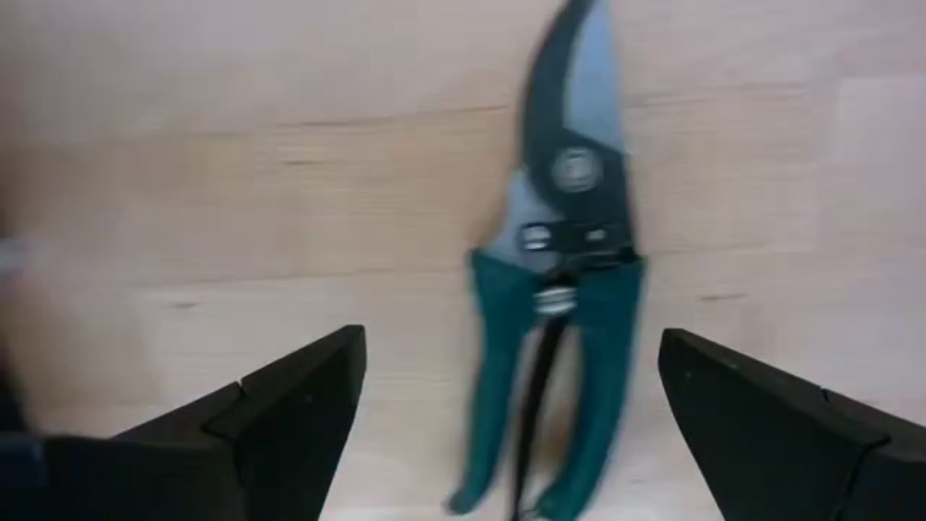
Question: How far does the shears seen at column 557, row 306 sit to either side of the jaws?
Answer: right: 1.7 cm

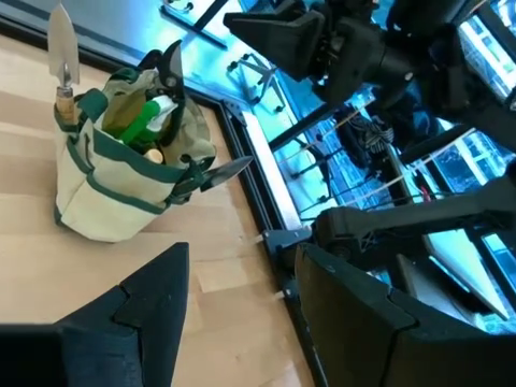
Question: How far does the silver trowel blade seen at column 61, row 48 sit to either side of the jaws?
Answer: left: 14.5 cm

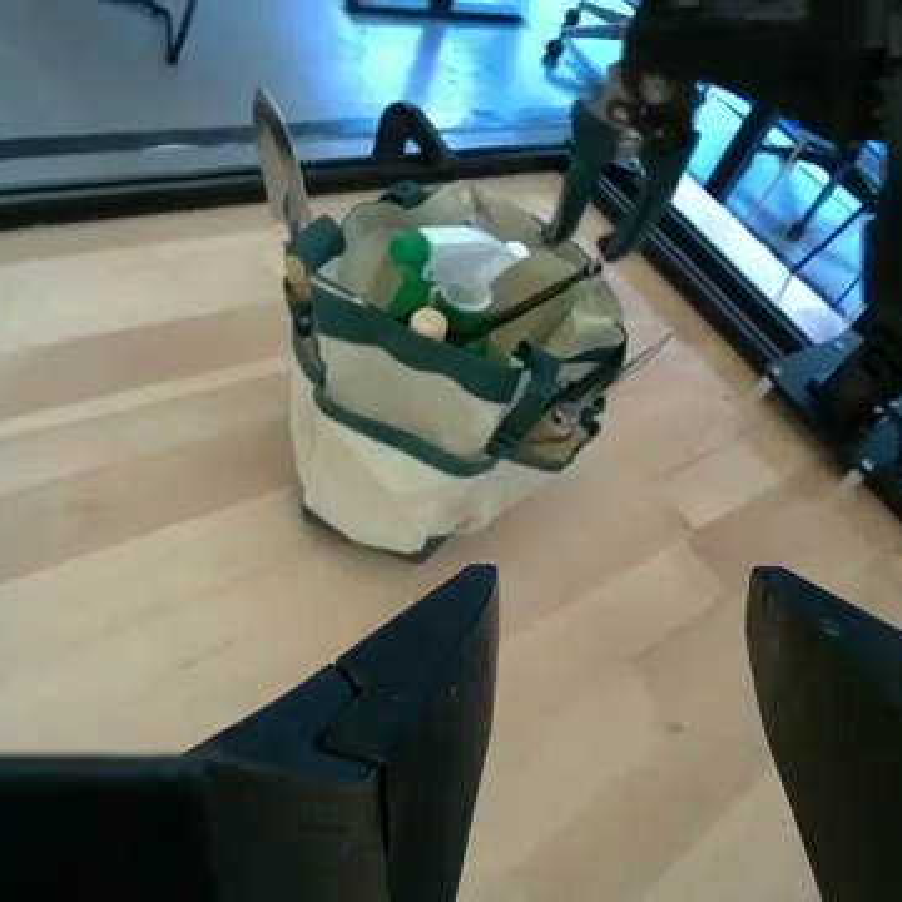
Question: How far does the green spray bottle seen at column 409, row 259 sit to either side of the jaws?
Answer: left: 7.5 cm

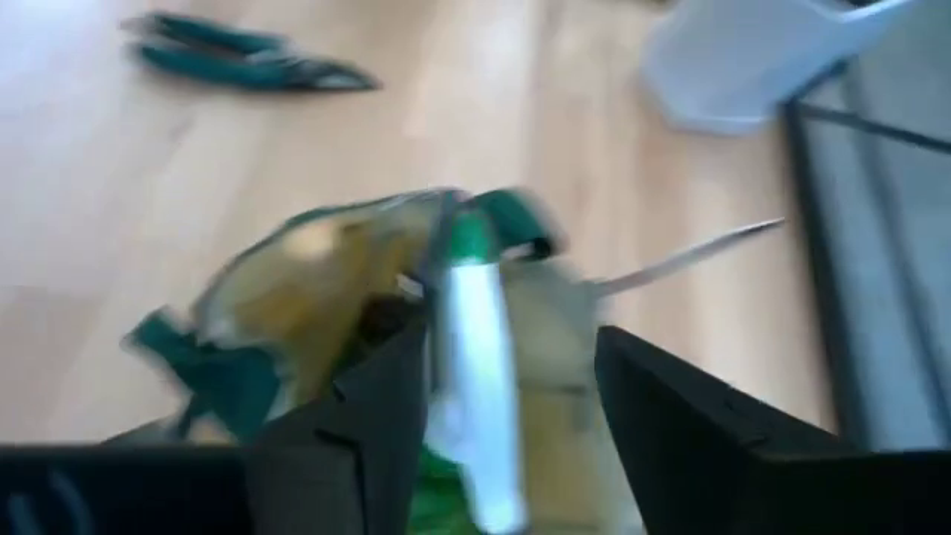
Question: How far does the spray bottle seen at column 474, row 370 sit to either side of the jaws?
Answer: left: 1.0 cm

